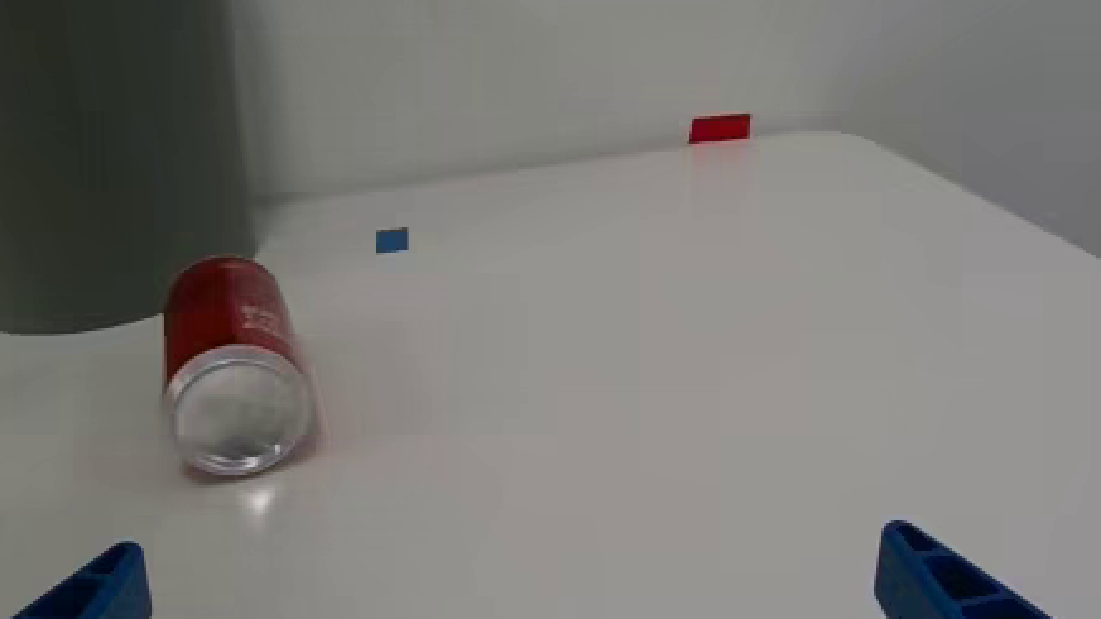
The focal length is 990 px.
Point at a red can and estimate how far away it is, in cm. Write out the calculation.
Pixel: (233, 370)
Endpoints: (164, 385), (297, 346)
Span in pixels = √((297 - 164)² + (385 - 346)²) = 139 px
Real span ≈ 5.0 cm
Distance from the camera = focal length · real span / span in pixels = 990 · 5.0 / 139 = 35.6 cm
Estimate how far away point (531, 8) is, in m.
0.66
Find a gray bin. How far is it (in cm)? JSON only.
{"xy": [74, 112], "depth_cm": 46.5}
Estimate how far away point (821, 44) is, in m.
0.70
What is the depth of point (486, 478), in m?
0.35
